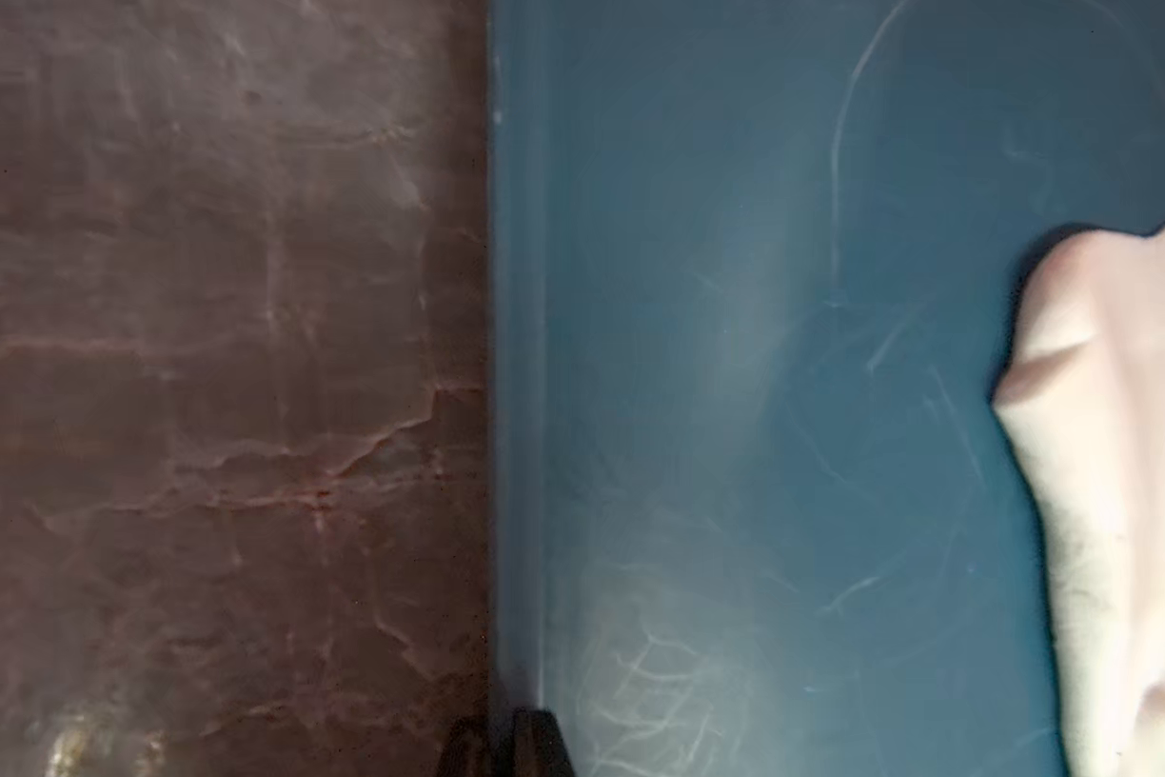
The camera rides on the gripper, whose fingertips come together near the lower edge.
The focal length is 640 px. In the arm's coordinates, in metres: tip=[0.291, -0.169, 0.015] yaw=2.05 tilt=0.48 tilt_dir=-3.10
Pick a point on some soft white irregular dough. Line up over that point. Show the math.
Soft white irregular dough: at (1096, 396)
Going straight down, the gripper lands at: (500, 735)
Offset right in the image ≈ 0.098 m
Offset up in the image ≈ 0.047 m
Image right, in the arm's axes = (cos(yaw), sin(yaw)) = (cos(2.05), sin(2.05)) = (-0.461, 0.887)
Image up, in the arm's axes = (-sin(yaw), cos(yaw)) = (-0.887, -0.461)
Move = offset right · image right + offset up · image up = 0.098 · (-0.461, 0.887) + 0.047 · (-0.887, -0.461) = (-0.087, 0.065) m
Target = tip + move = (0.291, -0.169) + (-0.087, 0.065) = (0.204, -0.104) m
Distance to move = √((-0.087)² + 0.065²) = 0.109 m
Lined up before the move (within 0.02 m)? 0.109 ≥ 0.02, so no
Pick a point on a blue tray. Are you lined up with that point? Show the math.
Blue tray: at (875, 47)
Going straight down, the gripper lands at: (500, 735)
Offset right in the image ≈ 0.060 m
Offset up in the image ≈ 0.098 m
Image right, in the arm's axes = (cos(yaw), sin(yaw)) = (cos(2.05), sin(2.05)) = (-0.461, 0.887)
Image up, in the arm's axes = (-sin(yaw), cos(yaw)) = (-0.887, -0.461)
Move = offset right · image right + offset up · image up = 0.060 · (-0.461, 0.887) + 0.098 · (-0.887, -0.461) = (-0.115, 0.008) m
Target = tip + move = (0.291, -0.169) + (-0.115, 0.008) = (0.176, -0.161) m
Distance to move = √((-0.115)² + 0.008²) = 0.115 m
Lined up (within 0.02 m)? 0.115 ≥ 0.02, so no
